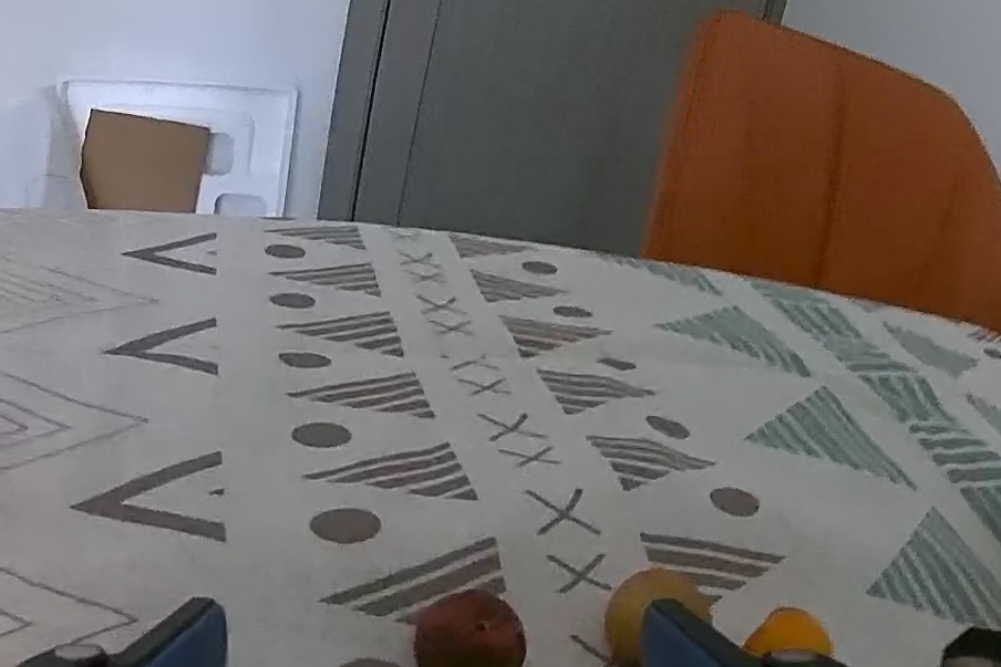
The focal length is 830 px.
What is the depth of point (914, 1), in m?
1.12
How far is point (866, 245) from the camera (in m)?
0.74
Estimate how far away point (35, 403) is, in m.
0.24
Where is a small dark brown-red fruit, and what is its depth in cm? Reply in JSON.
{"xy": [466, 638], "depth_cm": 18.1}
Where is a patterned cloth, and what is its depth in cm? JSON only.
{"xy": [42, 429], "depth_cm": 23.2}
